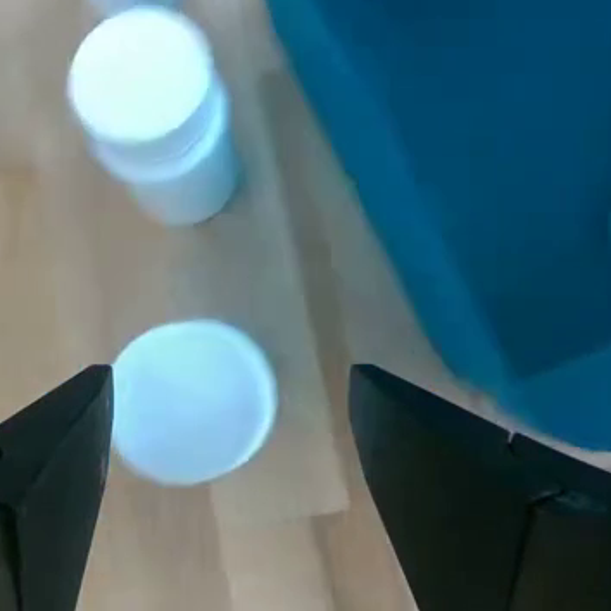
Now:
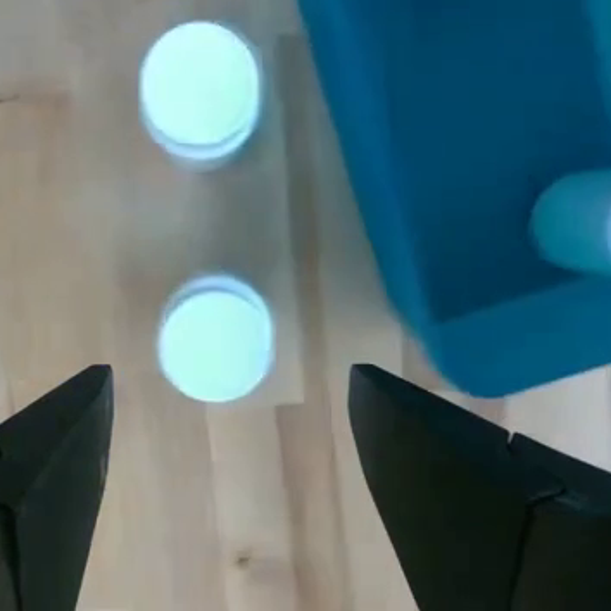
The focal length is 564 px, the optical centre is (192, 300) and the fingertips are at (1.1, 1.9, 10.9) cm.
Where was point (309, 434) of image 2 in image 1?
[364, 563]
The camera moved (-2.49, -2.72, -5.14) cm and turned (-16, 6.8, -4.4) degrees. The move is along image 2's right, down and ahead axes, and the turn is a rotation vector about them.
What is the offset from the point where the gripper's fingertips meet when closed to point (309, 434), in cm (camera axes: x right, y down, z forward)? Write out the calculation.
Match in image 1: (364, 563)
Lens distortion: small
Without the rotation = (364, 563) rotated by (16, -6.8, 4.4) degrees = (269, 394)
Parallax in x = 269 − 309 = -40 px
Pixels from centre = 269 − 192 = 77 px
Depth = (focal length × move right − pixels from centre × move ahead) ÷ parallax = (564 × (-2.49) − 77 × (-5.14)) ÷ (-40) = (-1404.36 − (-395.78)) ÷ (-40) = -1008.58 ÷ (-40) = 25.2 cm
Right of the camera = (x − centre x) × depth ÷ focal length = (309 − 192) × 25.2 ÷ 564 = 5.2 cm
Down from the camera = (y − centre y) × depth ÷ focal length = (434 − 300) × 25.2 ÷ 564 = 6.0 cm
Offset = (right, down, depth) − fingertips = (5.2, 6.0, 25.2) − (1.1, 1.9, 10.9) = (4.1, 4.1, 14.3) cm
Would the fingertips close on that exact spot? no
